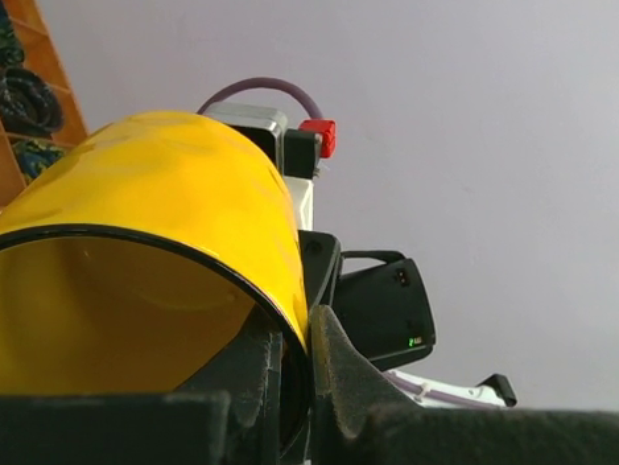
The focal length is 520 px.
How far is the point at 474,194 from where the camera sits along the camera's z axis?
763 millimetres

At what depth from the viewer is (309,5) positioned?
2.446ft

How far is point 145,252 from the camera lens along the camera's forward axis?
0.167m

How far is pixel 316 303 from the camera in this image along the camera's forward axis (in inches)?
8.15

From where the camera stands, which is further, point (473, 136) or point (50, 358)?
point (473, 136)

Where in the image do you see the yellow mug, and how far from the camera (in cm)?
[135,202], 10.6 cm

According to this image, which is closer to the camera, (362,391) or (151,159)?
(362,391)

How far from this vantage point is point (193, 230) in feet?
0.345

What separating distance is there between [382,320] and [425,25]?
564 millimetres

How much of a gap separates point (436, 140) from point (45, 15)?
62.5 cm

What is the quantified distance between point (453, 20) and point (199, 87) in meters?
0.379

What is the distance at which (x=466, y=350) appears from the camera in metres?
0.808

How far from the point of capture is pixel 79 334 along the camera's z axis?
0.154m

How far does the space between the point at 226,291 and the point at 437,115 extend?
64.3 cm

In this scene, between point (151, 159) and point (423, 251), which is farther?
point (423, 251)

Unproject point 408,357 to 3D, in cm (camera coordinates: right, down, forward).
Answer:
(6.2, 7.8, 32.2)

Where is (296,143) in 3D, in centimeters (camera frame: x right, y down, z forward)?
(-0.6, -4.2, 24.8)

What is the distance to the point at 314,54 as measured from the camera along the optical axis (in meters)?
0.757
